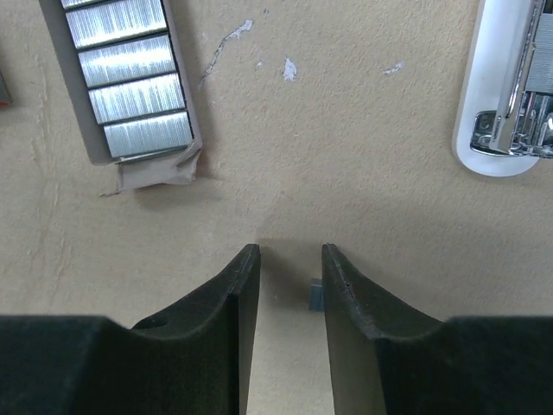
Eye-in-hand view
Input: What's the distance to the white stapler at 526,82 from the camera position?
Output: 3.9 inches or so.
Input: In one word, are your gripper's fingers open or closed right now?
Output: Open
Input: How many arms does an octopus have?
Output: An octopus has eight arms.
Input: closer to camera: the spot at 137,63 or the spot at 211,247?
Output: Pretty sure it's the spot at 137,63.
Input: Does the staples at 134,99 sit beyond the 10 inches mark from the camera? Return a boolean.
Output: False
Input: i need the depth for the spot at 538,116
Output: 4.0 inches.
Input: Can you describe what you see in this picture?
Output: My two black gripper fingers are over a worn tan surface, with an open box of silver staples at the upper left and part of a white and metal device at the upper right.
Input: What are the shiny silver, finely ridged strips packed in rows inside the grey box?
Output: Strips of staples
